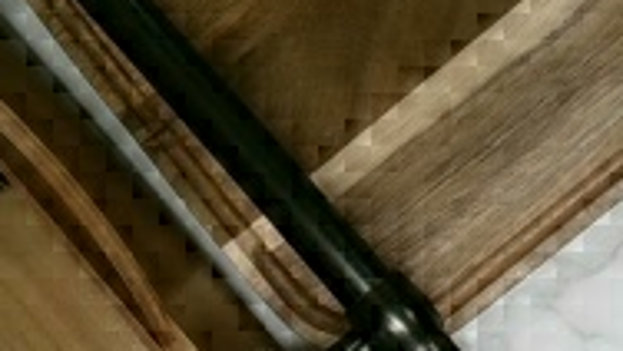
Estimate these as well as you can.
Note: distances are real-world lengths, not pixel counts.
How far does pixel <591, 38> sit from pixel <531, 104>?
around 3.8 cm

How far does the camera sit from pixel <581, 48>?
around 42.5 cm

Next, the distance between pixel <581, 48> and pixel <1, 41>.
around 24.6 cm

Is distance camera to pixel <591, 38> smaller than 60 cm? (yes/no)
yes

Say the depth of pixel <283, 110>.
around 44.4 cm

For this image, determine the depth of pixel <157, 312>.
around 34.9 cm

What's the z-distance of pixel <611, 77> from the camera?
around 42.3 cm

